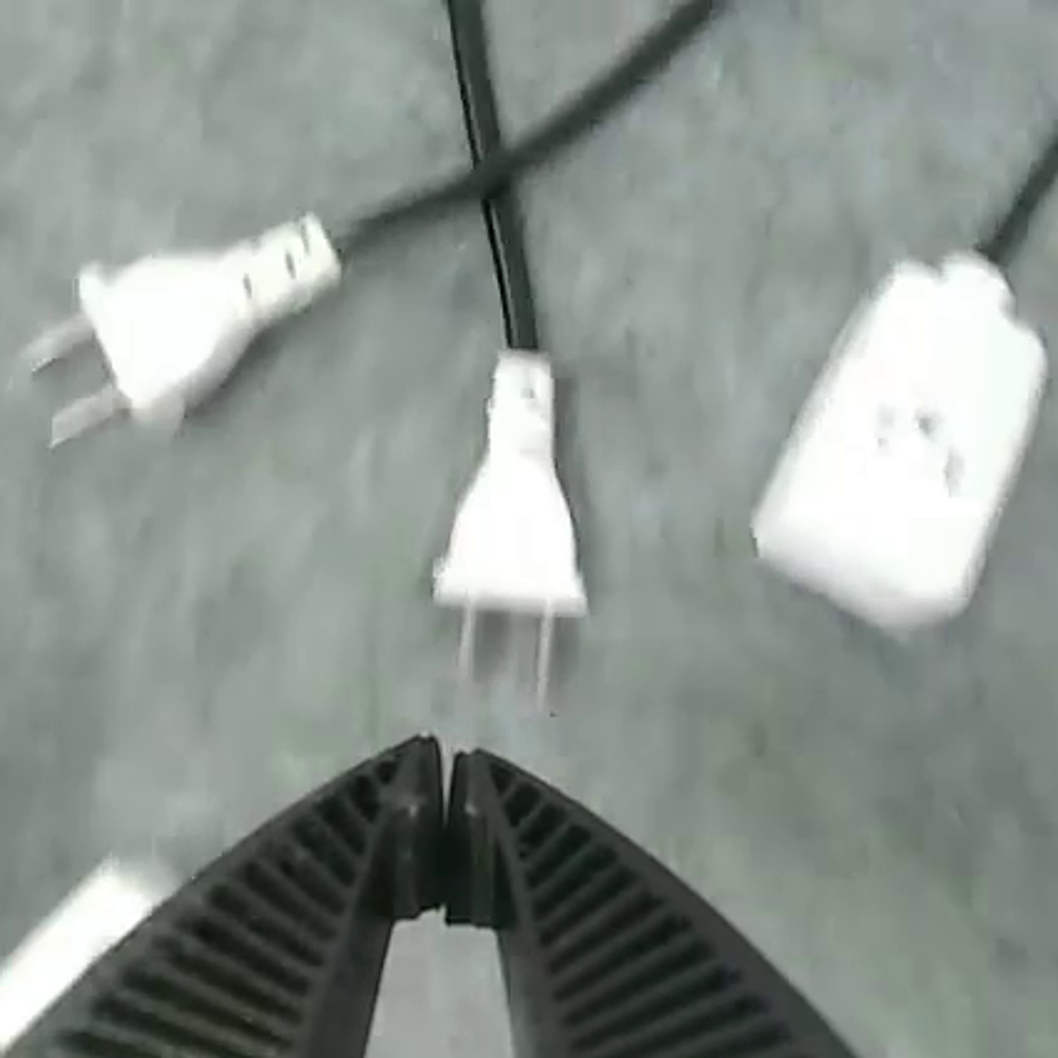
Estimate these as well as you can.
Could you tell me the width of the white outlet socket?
approximately 3.3 cm

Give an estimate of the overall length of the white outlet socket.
approximately 6.2 cm

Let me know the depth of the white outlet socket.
approximately 17.0 cm

